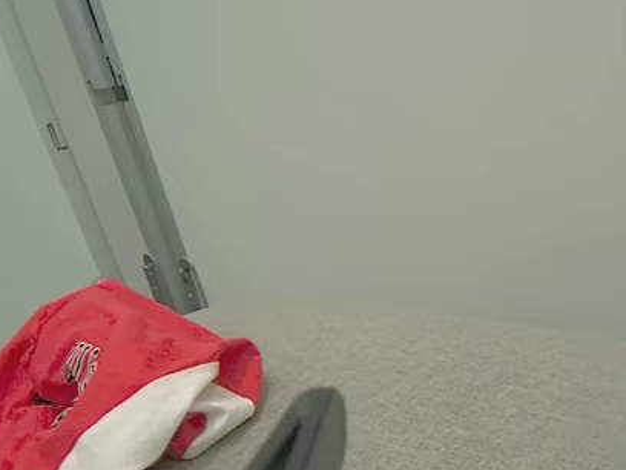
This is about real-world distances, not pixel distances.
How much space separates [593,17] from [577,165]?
13.2 centimetres

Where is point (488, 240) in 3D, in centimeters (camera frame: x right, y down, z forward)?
(19.0, 0.4, 81.4)

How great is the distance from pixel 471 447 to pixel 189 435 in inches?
5.55

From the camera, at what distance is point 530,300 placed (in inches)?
31.42

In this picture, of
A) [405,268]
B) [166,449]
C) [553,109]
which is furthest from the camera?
[405,268]

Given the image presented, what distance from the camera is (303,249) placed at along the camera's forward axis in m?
1.05

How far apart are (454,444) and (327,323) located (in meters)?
0.20

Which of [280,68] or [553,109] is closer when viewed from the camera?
[553,109]

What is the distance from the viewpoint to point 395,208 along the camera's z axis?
898mm

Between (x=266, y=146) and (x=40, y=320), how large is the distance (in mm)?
552

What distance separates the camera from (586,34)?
2.165 ft

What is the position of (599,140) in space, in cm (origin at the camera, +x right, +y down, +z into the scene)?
(26.2, -8.9, 68.2)

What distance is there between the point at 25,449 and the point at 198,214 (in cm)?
79.9

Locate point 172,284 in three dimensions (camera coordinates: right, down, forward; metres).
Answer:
(-0.215, 0.082, 1.260)

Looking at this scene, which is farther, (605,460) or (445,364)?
(445,364)

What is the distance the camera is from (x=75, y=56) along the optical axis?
1.16 m

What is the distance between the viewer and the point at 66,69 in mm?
1150

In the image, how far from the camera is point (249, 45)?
974mm

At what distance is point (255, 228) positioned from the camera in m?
1.10

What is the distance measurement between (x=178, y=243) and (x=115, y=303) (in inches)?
30.93

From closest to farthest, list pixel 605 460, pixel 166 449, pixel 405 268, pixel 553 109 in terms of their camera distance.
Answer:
pixel 605 460 < pixel 166 449 < pixel 553 109 < pixel 405 268

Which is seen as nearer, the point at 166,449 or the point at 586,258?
the point at 166,449

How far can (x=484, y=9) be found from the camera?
0.73 meters
